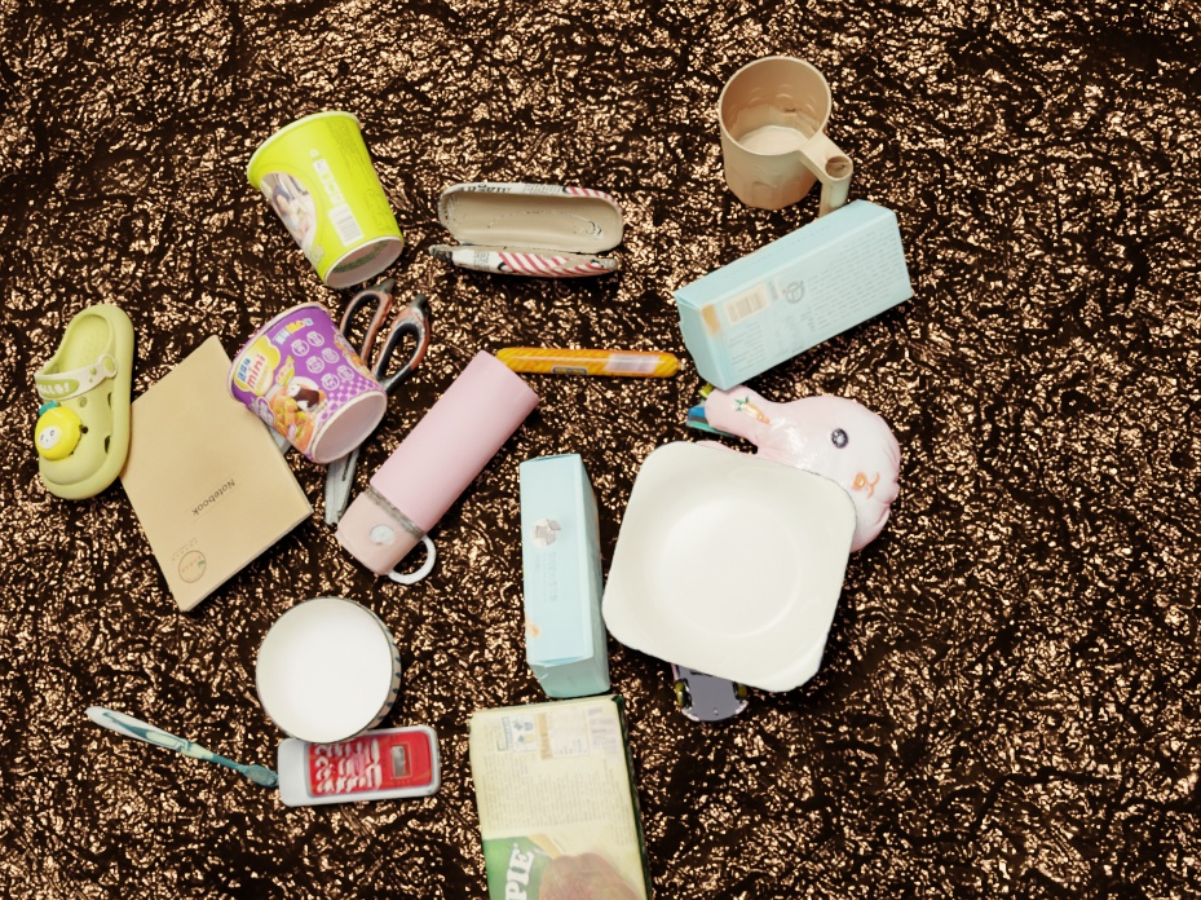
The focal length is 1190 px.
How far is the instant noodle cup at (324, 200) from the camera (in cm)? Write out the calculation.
Opposite edges: (293, 121), (356, 284)
Physical size: about 15.4 cm
Size in pixels = sqrt((356 - 293)^2 + (284 - 121)^2) = 175 px
Depth = focal length * physical size / size in pixels = 1190 * 15.4 / 175 = 104.7 cm
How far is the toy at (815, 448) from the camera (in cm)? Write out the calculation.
Opposite edges: (708, 391), (876, 538)
Physical size: about 17.2 cm
Size in pixels = sqrt((876 - 708)^2 + (538 - 391)^2) = 223 px
Depth = focal length * physical size / size in pixels = 1190 * 17.2 / 223 = 91.8 cm
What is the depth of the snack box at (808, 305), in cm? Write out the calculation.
Opposite edges: (686, 347), (902, 241)
Physical size: about 18.6 cm
Size in pixels = sqrt((902 - 686)^2 + (347 - 241)^2) = 241 px
Depth = focal length * physical size / size in pixels = 1190 * 18.6 / 241 = 91.8 cm
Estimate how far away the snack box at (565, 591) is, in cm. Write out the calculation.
Opposite edges: (553, 455), (570, 698)
Physical size: about 18.7 cm
Size in pixels = sqrt((570 - 553)^2 + (698 - 455)^2) = 244 px
Depth = focal length * physical size / size in pixels = 1190 * 18.7 / 244 = 91.2 cm
